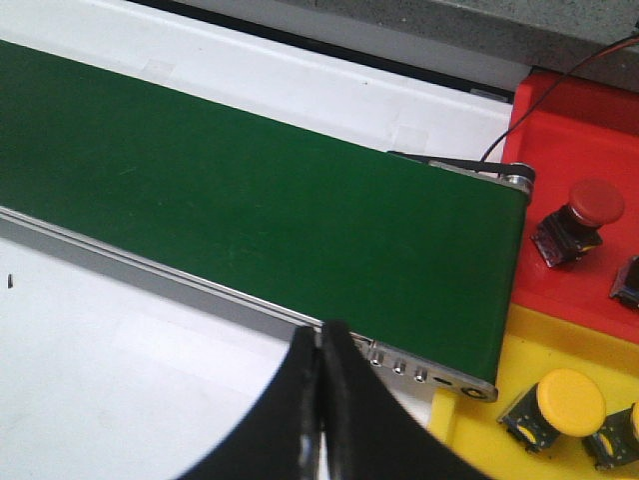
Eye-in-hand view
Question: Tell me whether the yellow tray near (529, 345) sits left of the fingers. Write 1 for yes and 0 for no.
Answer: 0

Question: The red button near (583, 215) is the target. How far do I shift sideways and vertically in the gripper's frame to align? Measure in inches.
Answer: To center the red button near (583, 215) on the tool axis, the gripper moves 7.3 in to the right and 1.7 in down.

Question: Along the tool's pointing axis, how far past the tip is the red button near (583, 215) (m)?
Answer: About 0.238 m, forward only.

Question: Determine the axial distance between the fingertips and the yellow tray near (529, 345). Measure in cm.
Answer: The yellow tray near (529, 345) is 22.5 cm ahead.

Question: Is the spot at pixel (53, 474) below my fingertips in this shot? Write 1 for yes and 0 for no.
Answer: 1.

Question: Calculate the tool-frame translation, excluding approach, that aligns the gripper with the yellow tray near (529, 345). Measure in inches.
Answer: You'd move 6.2 in to the right and 5.7 in down.

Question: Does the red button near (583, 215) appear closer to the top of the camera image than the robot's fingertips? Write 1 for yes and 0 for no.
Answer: 1.

